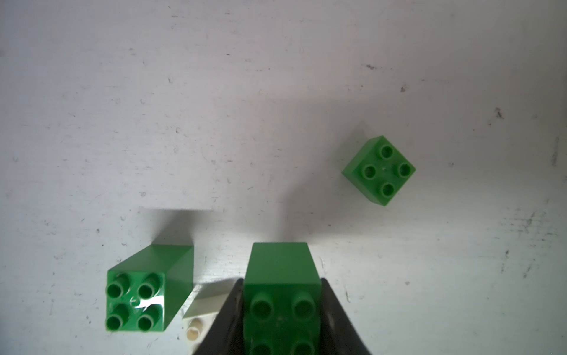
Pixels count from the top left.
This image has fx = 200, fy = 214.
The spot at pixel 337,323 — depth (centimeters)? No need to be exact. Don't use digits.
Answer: Seven centimetres.
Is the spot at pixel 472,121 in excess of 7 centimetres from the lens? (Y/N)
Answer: Y.
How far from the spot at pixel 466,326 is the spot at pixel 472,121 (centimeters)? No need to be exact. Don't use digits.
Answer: Fifteen centimetres.
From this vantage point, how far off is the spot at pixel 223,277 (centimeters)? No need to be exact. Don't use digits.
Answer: Fifteen centimetres.
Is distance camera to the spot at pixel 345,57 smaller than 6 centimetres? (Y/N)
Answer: N.
